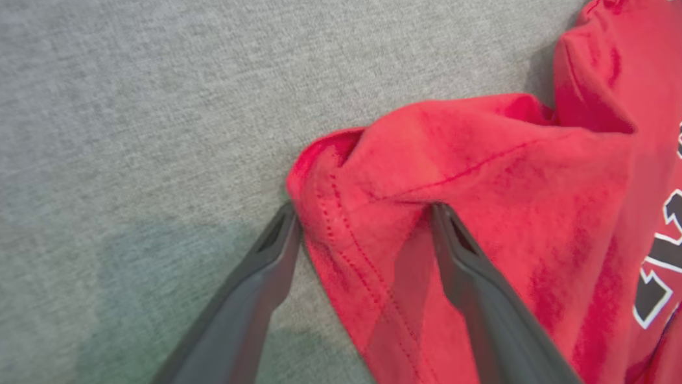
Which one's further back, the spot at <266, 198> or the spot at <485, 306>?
the spot at <266, 198>

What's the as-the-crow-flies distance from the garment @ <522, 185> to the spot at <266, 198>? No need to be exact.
around 8 cm

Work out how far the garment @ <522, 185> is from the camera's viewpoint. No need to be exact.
around 10 cm

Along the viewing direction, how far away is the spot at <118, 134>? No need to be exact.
around 9 cm

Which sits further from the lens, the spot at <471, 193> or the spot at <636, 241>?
the spot at <636, 241>

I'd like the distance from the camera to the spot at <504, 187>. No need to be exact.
around 10 cm

